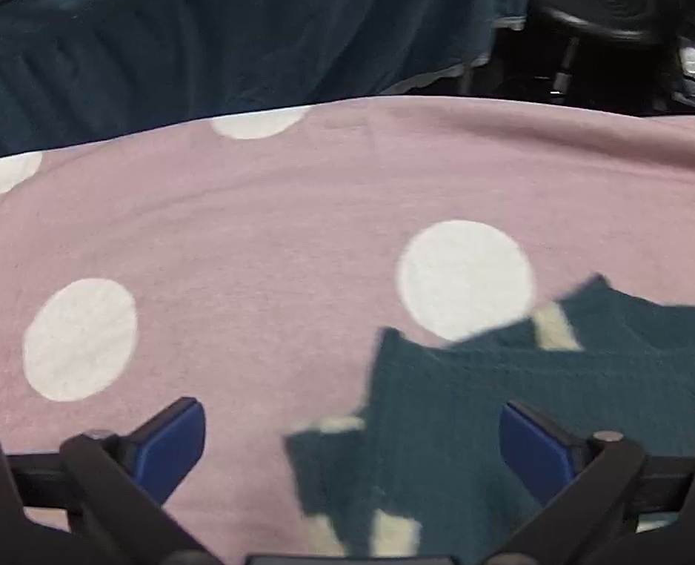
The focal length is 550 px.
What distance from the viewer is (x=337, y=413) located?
226 millimetres

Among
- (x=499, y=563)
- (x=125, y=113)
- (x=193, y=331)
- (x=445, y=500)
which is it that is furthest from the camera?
(x=125, y=113)

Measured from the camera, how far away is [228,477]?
0.702 ft

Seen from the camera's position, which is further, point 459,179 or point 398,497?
point 459,179

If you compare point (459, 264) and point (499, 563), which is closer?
point (499, 563)

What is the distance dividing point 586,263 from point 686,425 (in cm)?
9.4

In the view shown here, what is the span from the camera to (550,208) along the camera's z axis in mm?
271

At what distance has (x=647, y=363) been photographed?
0.218m

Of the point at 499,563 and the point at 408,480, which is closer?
the point at 499,563

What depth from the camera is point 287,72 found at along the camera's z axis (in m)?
0.663

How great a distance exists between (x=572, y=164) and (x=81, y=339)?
0.895 ft

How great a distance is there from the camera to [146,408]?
0.749ft

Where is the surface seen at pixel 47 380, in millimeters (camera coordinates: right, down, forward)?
(-144, 47, 234)

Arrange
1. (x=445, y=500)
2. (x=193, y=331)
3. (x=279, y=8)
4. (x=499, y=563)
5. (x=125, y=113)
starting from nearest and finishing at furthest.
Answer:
(x=499, y=563)
(x=445, y=500)
(x=193, y=331)
(x=279, y=8)
(x=125, y=113)

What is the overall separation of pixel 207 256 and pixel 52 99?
0.718 meters

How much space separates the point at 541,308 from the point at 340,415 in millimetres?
102

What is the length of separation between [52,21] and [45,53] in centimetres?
7.7

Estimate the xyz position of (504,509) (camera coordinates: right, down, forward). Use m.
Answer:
(0.056, 0.082, 0.182)

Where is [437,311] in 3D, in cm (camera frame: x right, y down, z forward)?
(4.0, 1.3, 24.5)

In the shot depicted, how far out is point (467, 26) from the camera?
0.656 metres

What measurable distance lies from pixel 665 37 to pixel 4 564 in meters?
0.993

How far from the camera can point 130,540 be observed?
6.6cm

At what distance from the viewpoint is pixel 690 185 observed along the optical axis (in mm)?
269
